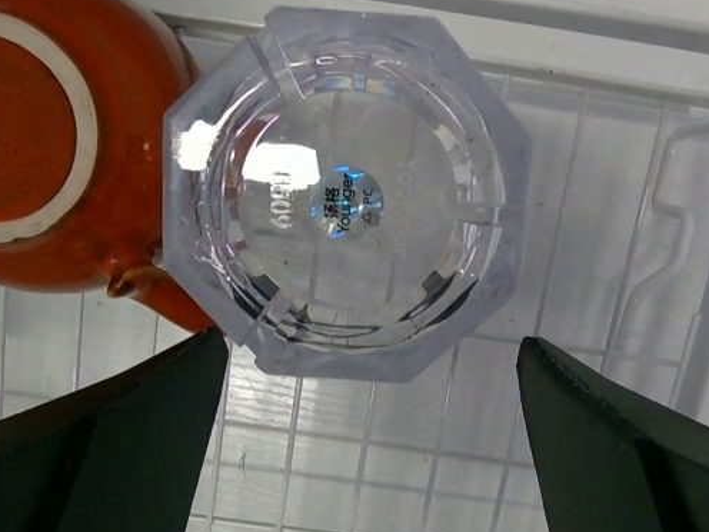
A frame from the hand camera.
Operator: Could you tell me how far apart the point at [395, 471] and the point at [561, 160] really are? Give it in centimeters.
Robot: 15.1
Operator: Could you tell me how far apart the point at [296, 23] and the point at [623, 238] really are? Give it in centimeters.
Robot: 18.1
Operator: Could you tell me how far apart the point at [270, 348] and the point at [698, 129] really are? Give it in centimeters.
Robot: 20.2
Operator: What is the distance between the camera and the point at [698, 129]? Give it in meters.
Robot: 0.215
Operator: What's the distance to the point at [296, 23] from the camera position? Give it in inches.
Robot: 3.6
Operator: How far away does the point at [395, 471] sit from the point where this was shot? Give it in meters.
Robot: 0.247
